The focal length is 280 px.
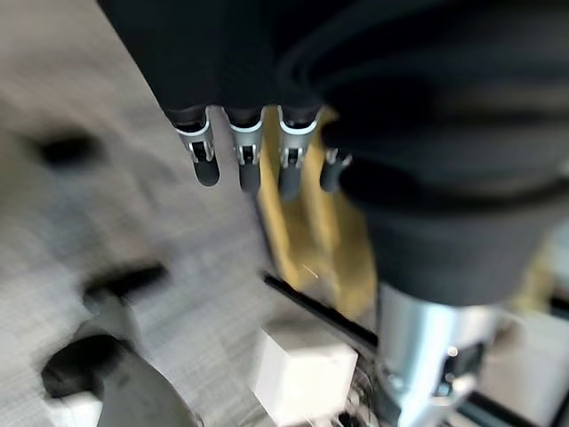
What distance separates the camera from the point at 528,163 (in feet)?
0.219

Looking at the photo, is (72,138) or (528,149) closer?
(528,149)

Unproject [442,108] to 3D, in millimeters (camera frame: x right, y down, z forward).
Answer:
(34, -27, 62)

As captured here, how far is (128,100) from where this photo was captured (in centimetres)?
57.2

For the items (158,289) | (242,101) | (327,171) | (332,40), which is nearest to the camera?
(332,40)

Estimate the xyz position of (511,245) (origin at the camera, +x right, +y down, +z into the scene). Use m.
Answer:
(0.070, 0.005, 0.088)

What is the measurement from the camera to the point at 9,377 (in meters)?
0.538

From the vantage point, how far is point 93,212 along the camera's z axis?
1.879ft

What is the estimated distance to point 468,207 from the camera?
0.079 m

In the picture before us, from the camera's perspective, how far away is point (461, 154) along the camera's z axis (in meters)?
0.065

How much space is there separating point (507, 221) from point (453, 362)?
0.318 feet

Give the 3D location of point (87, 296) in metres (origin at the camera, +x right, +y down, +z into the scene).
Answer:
(-0.431, 0.139, 0.589)

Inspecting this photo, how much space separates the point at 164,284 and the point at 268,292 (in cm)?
29.9

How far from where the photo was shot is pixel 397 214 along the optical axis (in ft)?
0.290

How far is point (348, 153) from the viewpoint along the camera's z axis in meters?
0.087

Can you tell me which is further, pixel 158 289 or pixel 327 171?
pixel 158 289

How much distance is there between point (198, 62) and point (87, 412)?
18.19 inches

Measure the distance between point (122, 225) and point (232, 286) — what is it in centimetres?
31.7

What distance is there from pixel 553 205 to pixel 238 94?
9.3cm

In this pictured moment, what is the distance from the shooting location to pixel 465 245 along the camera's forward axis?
0.290 ft

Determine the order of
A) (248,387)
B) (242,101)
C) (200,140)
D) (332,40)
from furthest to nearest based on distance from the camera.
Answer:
(248,387) > (200,140) > (242,101) > (332,40)

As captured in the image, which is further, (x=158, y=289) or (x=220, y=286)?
(x=220, y=286)

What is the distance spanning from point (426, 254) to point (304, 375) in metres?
0.806
